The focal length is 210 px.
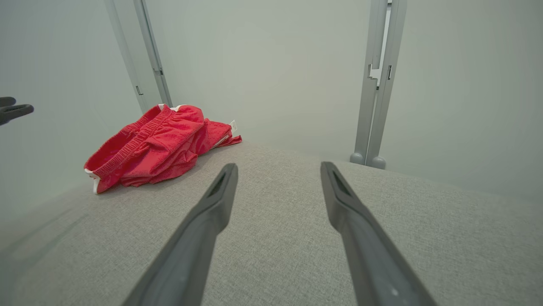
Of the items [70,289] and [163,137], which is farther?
[163,137]

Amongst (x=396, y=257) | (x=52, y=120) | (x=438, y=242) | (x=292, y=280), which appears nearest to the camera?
(x=396, y=257)

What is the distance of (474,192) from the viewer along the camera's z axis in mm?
289

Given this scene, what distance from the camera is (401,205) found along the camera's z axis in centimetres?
26.6

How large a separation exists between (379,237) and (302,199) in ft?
0.732

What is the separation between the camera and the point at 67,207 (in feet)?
1.074

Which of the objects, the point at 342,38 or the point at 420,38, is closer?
the point at 420,38

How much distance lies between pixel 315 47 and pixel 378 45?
17.0cm

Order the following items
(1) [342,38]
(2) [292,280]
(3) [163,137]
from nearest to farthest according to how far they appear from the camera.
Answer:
(2) [292,280], (3) [163,137], (1) [342,38]

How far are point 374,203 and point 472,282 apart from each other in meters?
0.117

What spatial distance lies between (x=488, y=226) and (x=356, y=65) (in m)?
0.472

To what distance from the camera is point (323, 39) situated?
59.0 centimetres

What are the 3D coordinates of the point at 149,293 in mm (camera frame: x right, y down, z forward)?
(-31, 36, 52)

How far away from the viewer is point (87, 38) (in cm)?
65.9

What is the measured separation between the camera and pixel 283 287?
7.27 inches

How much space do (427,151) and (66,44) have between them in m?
1.114

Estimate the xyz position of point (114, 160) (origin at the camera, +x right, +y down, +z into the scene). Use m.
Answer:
(-0.243, 0.011, 0.319)

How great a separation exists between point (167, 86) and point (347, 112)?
37.12 inches

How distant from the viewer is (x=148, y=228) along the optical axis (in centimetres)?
26.3

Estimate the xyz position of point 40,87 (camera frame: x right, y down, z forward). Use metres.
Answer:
(-0.697, -0.196, 0.594)

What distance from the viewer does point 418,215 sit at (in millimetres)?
248

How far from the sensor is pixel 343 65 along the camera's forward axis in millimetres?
589

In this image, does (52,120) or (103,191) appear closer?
(103,191)
